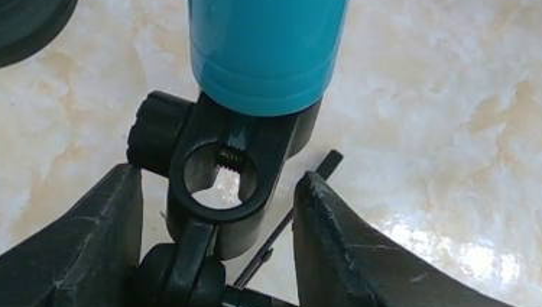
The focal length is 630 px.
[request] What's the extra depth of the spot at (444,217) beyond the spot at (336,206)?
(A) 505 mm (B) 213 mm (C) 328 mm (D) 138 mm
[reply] (B) 213 mm
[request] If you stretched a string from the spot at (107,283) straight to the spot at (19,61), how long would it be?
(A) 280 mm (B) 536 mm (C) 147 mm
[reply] (A) 280 mm
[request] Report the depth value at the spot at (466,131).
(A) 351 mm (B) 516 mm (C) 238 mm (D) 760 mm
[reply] (A) 351 mm
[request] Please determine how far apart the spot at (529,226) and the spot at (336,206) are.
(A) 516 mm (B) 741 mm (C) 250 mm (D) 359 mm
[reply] (C) 250 mm
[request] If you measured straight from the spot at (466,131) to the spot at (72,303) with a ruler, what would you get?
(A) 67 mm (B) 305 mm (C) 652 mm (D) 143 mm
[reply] (B) 305 mm
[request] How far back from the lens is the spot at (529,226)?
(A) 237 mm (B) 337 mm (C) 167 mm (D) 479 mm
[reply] (B) 337 mm
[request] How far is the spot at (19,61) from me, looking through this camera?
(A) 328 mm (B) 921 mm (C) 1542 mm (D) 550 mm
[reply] (A) 328 mm
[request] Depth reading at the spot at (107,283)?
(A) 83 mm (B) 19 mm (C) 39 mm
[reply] (A) 83 mm
